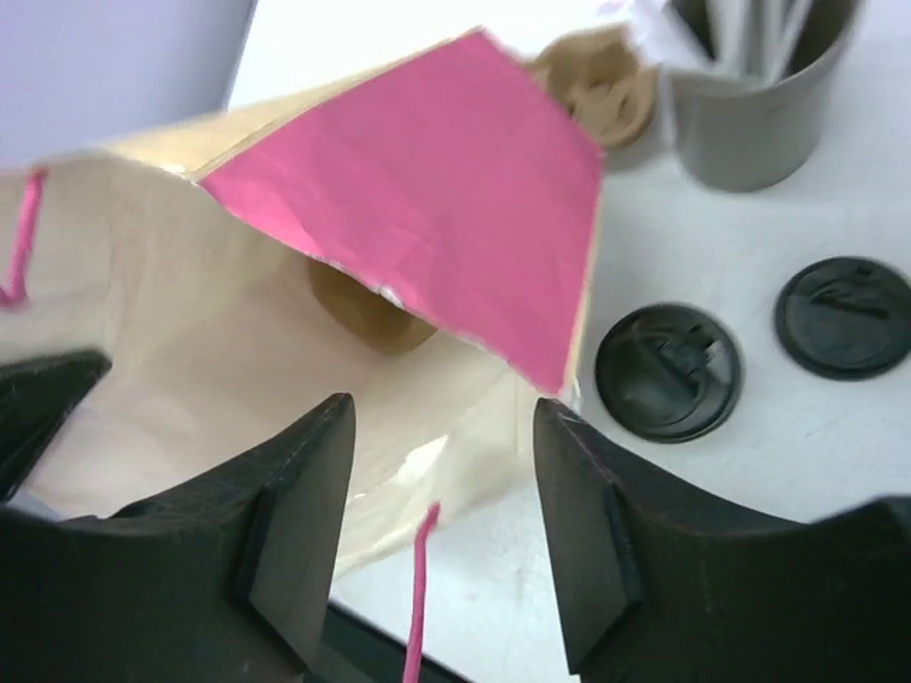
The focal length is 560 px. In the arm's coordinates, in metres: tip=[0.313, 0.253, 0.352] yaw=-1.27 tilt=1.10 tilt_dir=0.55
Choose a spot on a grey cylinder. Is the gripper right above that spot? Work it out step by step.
Grey cylinder: pixel (745, 138)
Spot straight below the gripper: (629, 429)
Offset right in the picture: about 0.097 m
Offset up in the picture: about 0.190 m
Picture right, in the arm's axes = (cos(yaw), sin(yaw)) = (cos(-1.27), sin(-1.27)) = (0.296, -0.955)
Picture up, in the arm's axes = (-sin(yaw), cos(yaw)) = (0.955, 0.296)
Move = offset right * picture right + offset up * picture up = 0.097 * (0.296, -0.955) + 0.190 * (0.955, 0.296) = (0.210, -0.036) m
Target = tip + move = (0.313, 0.253) + (0.210, -0.036) = (0.523, 0.217) m
Length of the move = sqrt(0.210^2 + (-0.036)^2) = 0.213 m
Lined up (within 0.02 m)? 0.213 >= 0.02, so no
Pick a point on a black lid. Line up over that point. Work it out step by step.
Black lid: pixel (669, 373)
Spot straight below the gripper: (629, 429)
Offset right in the picture: about 0.042 m
Offset up in the picture: about 0.032 m
Picture right, in the arm's axes = (cos(yaw), sin(yaw)) = (cos(-1.27), sin(-1.27)) = (0.296, -0.955)
Picture up, in the arm's axes = (-sin(yaw), cos(yaw)) = (0.955, 0.296)
Move = offset right * picture right + offset up * picture up = 0.042 * (0.296, -0.955) + 0.032 * (0.955, 0.296) = (0.043, -0.031) m
Target = tip + move = (0.313, 0.253) + (0.043, -0.031) = (0.356, 0.222) m
Length of the move = sqrt(0.043^2 + (-0.031)^2) = 0.053 m
Lined up before moving (within 0.02 m)? 0.053 >= 0.02, so no
